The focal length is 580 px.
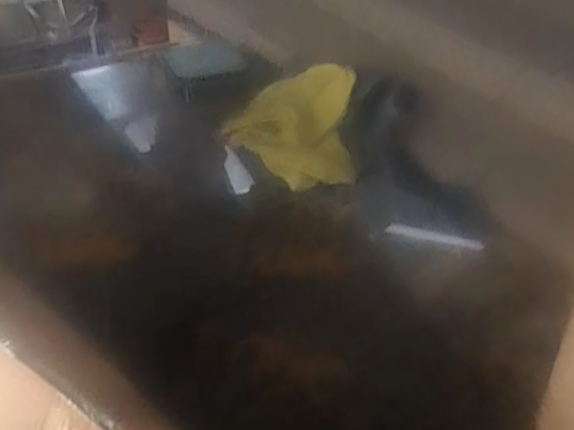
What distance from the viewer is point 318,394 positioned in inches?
26.35

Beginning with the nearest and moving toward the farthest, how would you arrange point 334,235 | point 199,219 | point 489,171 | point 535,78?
point 334,235 → point 199,219 → point 535,78 → point 489,171

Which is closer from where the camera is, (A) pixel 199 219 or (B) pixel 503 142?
(A) pixel 199 219

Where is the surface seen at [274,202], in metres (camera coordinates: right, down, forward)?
(-0.020, -0.019, 0.910)

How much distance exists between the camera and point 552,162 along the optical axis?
51.78 inches

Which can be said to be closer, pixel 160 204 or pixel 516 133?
pixel 160 204

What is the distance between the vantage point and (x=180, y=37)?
226.9 cm

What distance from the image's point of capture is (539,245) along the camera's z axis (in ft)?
2.488

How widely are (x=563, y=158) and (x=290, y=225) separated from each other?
30.48 inches

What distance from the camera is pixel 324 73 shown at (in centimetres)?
97.5

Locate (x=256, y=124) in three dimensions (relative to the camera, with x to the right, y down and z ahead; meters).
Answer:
(-0.053, -0.155, 0.997)

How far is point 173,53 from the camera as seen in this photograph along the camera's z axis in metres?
1.288

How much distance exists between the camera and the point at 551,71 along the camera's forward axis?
1191mm

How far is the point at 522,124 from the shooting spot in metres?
1.282

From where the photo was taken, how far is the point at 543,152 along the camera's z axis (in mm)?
1307

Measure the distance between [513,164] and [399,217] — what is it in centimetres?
48.8

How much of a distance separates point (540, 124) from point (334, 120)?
0.588 m

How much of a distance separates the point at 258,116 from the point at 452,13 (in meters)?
0.422

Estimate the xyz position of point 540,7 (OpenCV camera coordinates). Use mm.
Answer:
(470, -386, 1066)

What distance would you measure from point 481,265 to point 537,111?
63.6cm

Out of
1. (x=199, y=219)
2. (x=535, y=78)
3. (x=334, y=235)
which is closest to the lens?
(x=334, y=235)

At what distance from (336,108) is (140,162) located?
36.1 cm

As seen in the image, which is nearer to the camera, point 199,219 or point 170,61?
point 199,219
